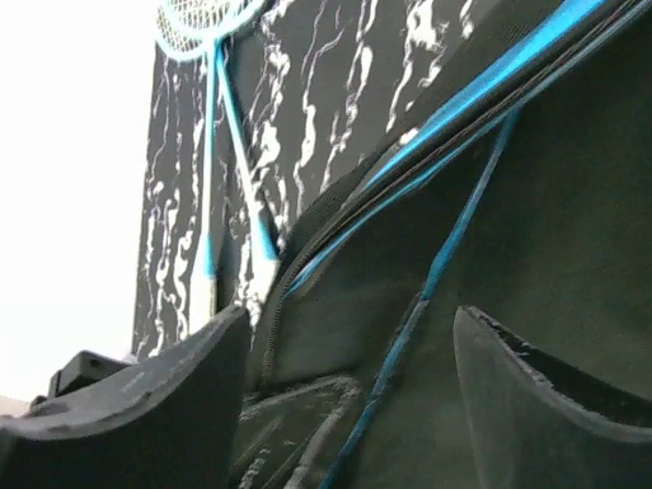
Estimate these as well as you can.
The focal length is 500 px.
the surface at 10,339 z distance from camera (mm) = 613
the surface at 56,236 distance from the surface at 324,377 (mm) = 508
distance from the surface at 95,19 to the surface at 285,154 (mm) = 330
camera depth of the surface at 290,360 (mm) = 234
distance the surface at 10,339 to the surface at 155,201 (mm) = 235
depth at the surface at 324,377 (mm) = 247
